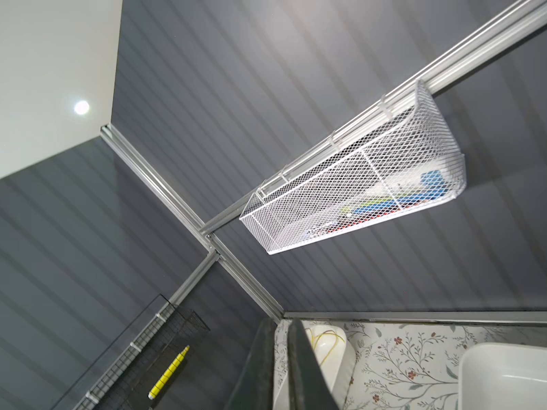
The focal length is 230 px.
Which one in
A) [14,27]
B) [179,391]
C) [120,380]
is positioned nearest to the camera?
[14,27]

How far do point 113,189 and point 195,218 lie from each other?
27.6 centimetres

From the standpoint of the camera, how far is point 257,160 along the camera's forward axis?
56.2 centimetres

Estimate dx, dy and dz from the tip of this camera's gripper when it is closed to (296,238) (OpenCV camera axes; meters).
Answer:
(0.042, 0.013, 0.351)

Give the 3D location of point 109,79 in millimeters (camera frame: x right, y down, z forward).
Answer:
(-455, -329, 652)

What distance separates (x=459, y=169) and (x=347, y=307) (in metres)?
0.586

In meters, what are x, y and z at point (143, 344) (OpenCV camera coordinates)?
(-0.379, 0.384, 0.699)

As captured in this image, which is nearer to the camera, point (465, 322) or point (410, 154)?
point (410, 154)

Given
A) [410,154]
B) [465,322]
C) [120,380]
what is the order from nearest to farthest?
[410,154] → [465,322] → [120,380]

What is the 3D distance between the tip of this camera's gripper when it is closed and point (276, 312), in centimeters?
97.2

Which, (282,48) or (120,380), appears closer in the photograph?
(282,48)

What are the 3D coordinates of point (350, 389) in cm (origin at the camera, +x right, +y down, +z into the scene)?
(18.2, 40.8, 54.5)

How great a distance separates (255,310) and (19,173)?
2.803ft

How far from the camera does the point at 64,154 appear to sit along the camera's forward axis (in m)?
0.744

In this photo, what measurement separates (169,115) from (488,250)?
0.769 metres

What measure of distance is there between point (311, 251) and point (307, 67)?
452 mm

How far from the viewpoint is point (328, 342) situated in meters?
0.661

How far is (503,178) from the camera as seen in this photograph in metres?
0.327

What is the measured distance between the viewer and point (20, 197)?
65.7 cm

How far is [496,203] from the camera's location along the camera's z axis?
350mm

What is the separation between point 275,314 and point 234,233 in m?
0.408

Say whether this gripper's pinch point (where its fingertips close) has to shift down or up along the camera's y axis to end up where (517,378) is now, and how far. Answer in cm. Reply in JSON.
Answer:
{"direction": "down", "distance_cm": 21.0}

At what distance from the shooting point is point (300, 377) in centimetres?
6.4

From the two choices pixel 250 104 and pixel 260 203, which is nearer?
pixel 250 104

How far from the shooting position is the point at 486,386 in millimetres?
373

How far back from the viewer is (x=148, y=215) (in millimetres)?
833

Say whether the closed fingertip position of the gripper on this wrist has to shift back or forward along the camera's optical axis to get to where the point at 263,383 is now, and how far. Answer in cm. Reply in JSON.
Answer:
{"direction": "back", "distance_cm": 3.1}
